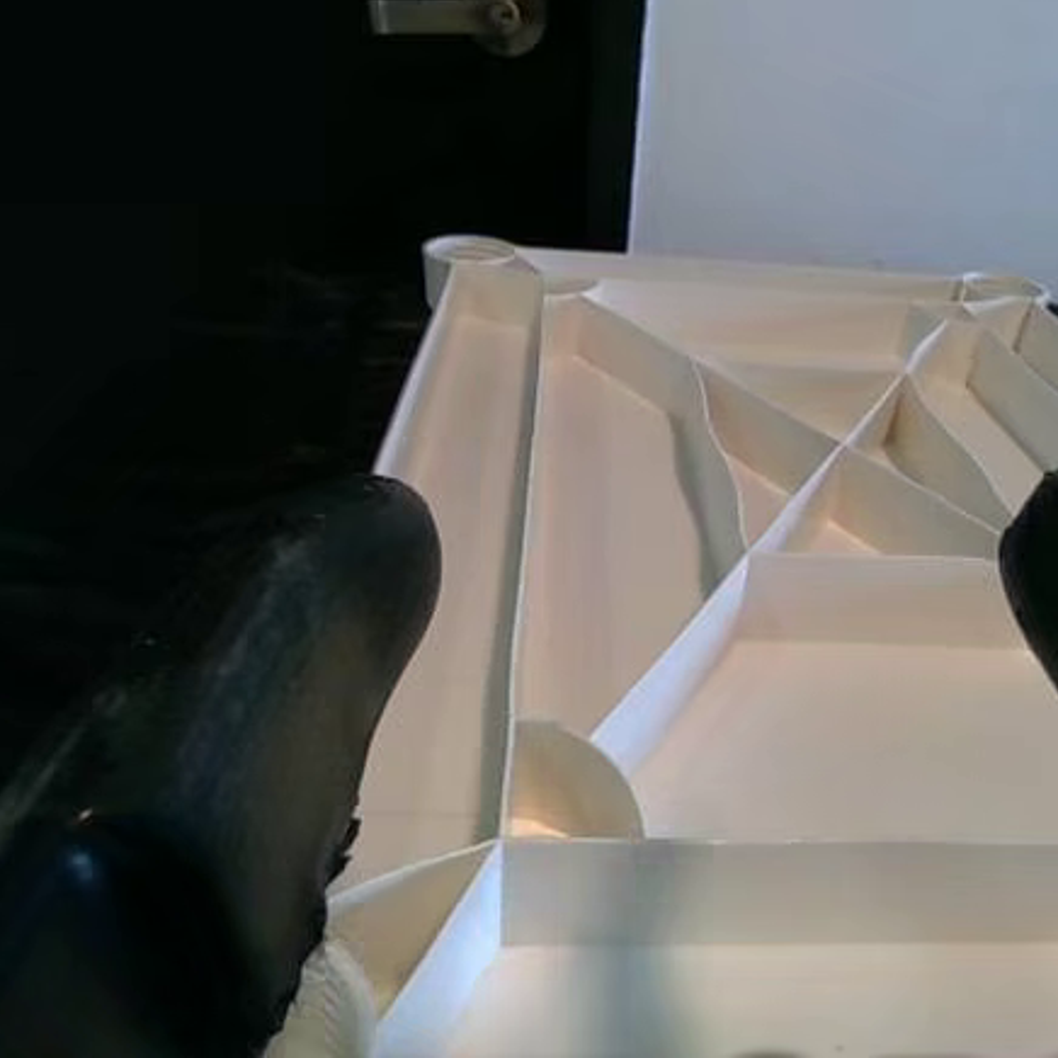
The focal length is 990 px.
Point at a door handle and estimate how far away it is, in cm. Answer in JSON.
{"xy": [498, 13], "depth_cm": 72.4}
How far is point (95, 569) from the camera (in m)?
0.306
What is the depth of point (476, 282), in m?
0.533
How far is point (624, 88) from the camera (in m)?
0.676
